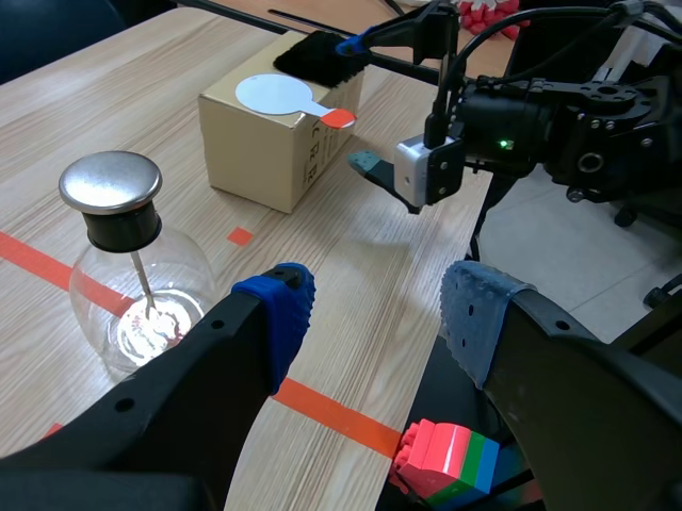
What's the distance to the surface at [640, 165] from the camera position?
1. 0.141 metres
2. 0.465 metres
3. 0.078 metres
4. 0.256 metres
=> 4. 0.256 metres
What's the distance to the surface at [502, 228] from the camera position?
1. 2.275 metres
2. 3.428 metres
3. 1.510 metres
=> 3. 1.510 metres
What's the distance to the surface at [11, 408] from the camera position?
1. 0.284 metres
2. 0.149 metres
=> 1. 0.284 metres
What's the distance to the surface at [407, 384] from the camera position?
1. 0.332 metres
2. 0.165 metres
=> 1. 0.332 metres
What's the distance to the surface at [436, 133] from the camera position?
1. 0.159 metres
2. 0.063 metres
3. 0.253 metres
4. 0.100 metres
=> 3. 0.253 metres
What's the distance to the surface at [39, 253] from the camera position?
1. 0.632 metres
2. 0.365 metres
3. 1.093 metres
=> 2. 0.365 metres
